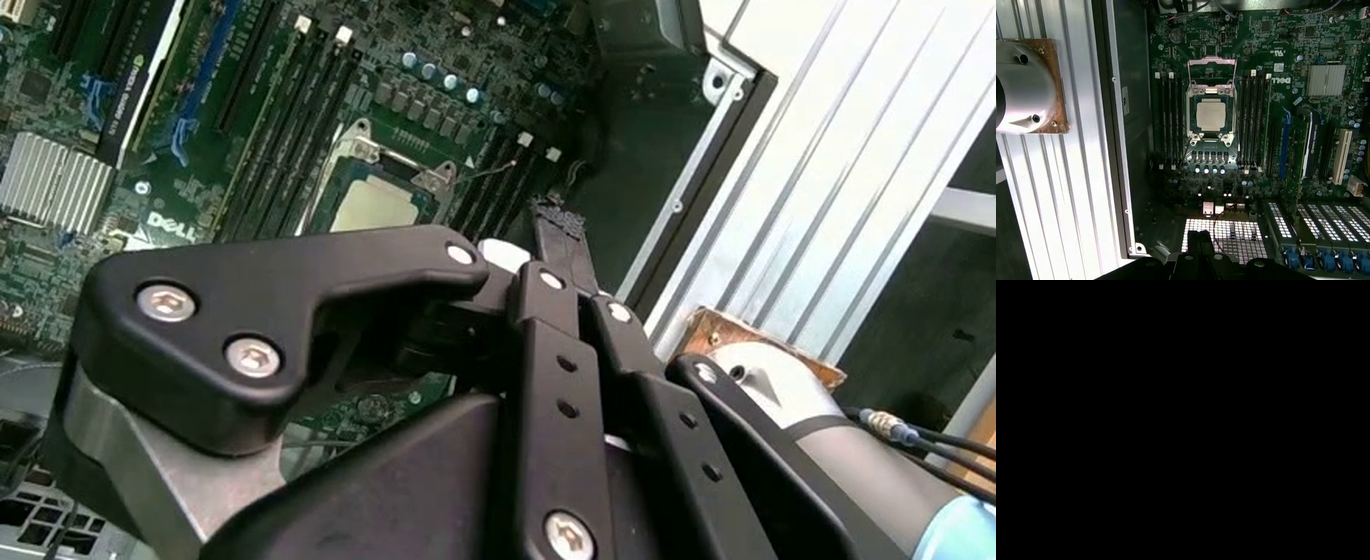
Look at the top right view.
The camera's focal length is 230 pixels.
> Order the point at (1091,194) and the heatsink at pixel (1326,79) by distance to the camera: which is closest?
The heatsink at pixel (1326,79) is closer.
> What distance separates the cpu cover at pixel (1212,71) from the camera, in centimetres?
Roughly 33.8 centimetres.
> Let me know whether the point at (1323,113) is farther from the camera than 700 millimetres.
no
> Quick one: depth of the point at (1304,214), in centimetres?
Estimated at 34.2 centimetres.
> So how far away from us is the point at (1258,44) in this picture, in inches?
The point at (1258,44) sits about 12.6 inches away.
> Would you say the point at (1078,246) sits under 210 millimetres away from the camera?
no
